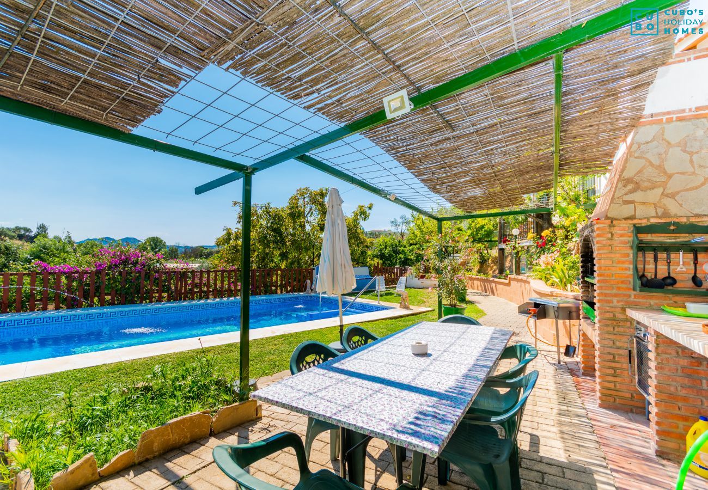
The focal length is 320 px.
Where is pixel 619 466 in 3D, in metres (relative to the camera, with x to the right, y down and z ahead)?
(2.06, 1.72, 2.49)

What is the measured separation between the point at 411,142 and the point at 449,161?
855mm

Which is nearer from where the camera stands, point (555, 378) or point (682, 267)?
point (682, 267)

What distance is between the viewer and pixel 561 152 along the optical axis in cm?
441

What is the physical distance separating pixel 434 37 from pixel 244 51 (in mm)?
1229

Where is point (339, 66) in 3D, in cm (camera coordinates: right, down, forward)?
(-11, -130, 233)

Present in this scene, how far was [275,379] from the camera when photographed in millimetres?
3895

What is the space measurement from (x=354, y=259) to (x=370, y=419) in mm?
13788

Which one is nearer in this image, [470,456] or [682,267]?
[470,456]

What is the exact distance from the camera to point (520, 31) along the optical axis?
6.49 feet

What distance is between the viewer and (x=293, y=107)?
9.00 ft

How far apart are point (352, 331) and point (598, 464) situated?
2271 millimetres

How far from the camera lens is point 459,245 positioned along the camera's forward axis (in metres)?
8.87

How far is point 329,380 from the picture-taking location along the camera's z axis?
2072mm

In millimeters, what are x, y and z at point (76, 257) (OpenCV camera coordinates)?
(-8586, 379, 9922)

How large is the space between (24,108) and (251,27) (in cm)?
169

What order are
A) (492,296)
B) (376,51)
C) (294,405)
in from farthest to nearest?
(492,296) → (376,51) → (294,405)

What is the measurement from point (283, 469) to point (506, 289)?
13.3 meters

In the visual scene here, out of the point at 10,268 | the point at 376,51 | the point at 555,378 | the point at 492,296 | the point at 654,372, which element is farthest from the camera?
the point at 492,296

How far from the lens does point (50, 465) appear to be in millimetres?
2027

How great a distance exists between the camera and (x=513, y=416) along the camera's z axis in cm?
175

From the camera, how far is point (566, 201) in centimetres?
936

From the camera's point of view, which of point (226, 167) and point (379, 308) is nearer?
point (226, 167)
